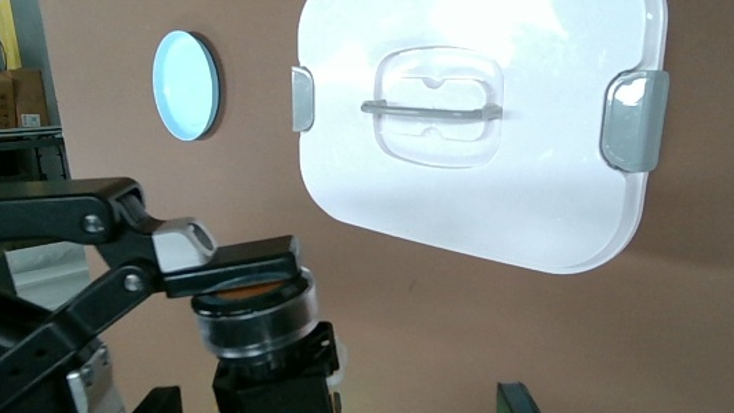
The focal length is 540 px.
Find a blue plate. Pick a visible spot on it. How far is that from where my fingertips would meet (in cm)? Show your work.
Where the fingertips would meet: at (339, 394), depth ≈ 16.4 cm
Blue plate: at (183, 73), depth ≈ 91.7 cm
Forward = object depth - fingertip depth = 91.7 - 16.4 = 75.3 cm
Right of the fingertips ≈ -31.9 cm
Down from the fingertips ≈ -27.9 cm
Total distance = √(forward² + right² + down²) = √(75.3² + (-31.9)² + (-27.9)²) = 86.4 cm
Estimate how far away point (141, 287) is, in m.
0.228
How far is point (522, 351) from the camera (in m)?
0.604
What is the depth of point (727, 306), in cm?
46.5
